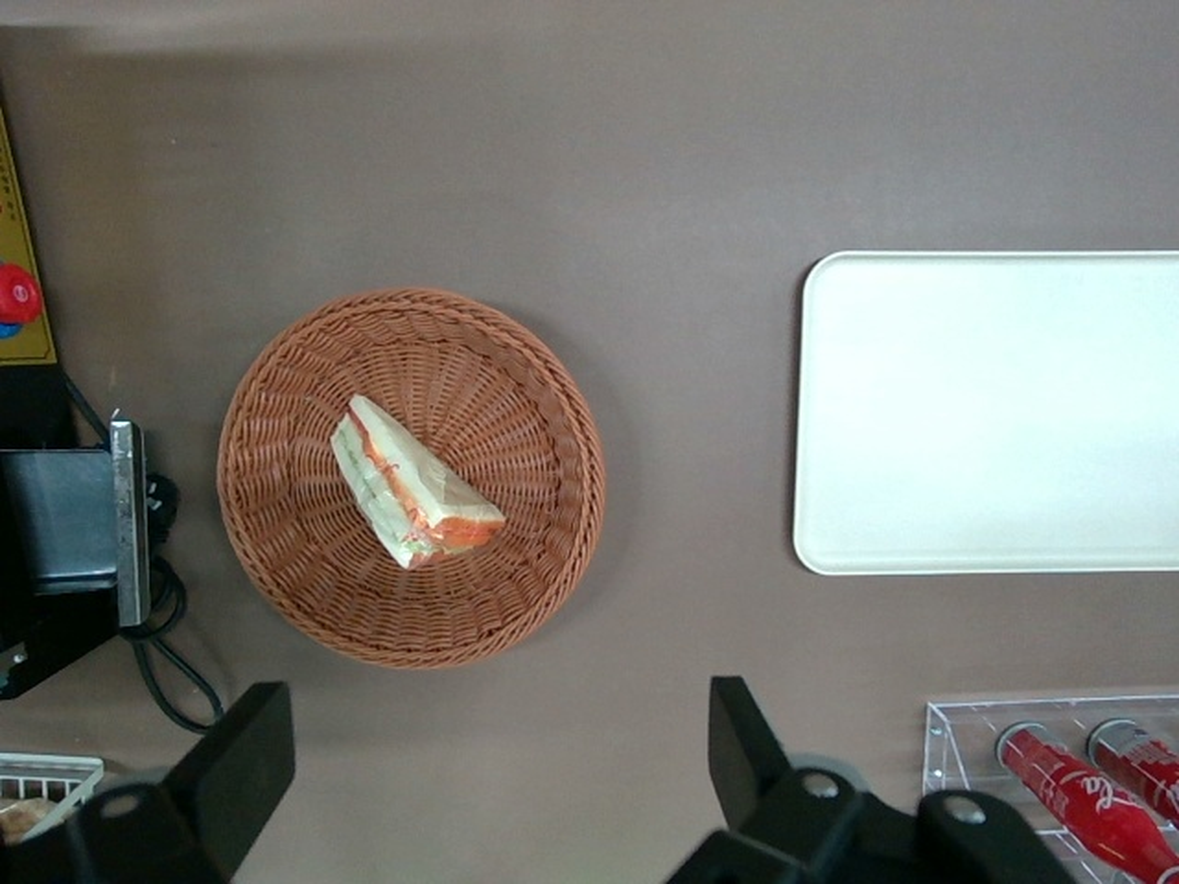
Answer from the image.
If the camera swivels sideways, in which direction, left or right, is the sandwich lost before it is ever centred?

right

Which way should a virtual pan shift the view, left or right, so that the sandwich drifts toward the centre?

left

